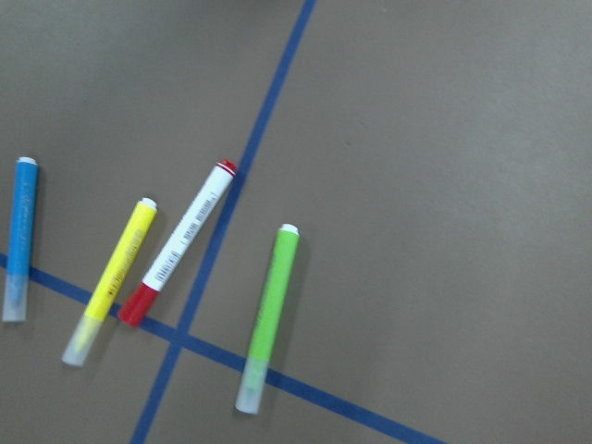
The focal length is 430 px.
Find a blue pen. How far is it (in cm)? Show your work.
Pixel: (25, 180)
Edges: (13, 321), (27, 157)
Apparent span = sqrt((27 - 13)^2 + (321 - 157)^2) = 165 px
Actual span: about 13.3 cm
Distance from the camera = focal length * actual span / apparent span = 430 * 13.3 / 165 = 34.7 cm
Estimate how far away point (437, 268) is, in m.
0.313
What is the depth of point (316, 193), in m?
0.336
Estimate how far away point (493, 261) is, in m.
0.312
